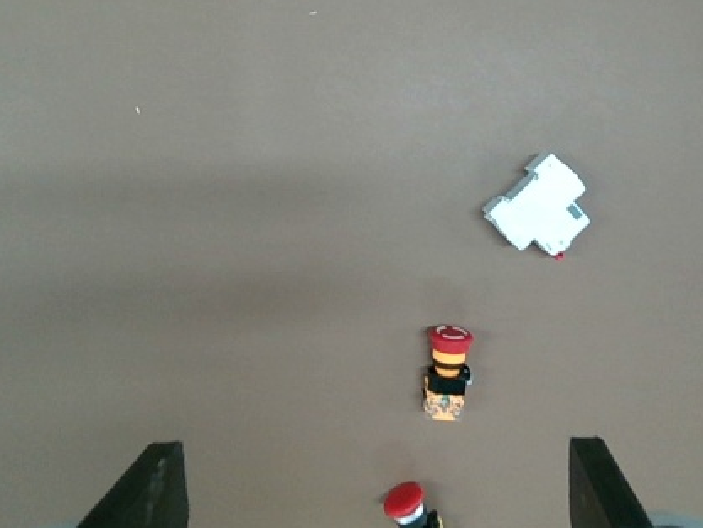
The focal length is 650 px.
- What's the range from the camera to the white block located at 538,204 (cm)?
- 52.9 cm
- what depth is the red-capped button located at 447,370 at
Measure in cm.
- 56.8 cm
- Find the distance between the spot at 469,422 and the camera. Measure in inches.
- 23.8 in
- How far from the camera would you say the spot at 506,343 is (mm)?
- 590 mm
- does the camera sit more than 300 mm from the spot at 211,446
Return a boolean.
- True
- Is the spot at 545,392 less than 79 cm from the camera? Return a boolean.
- True
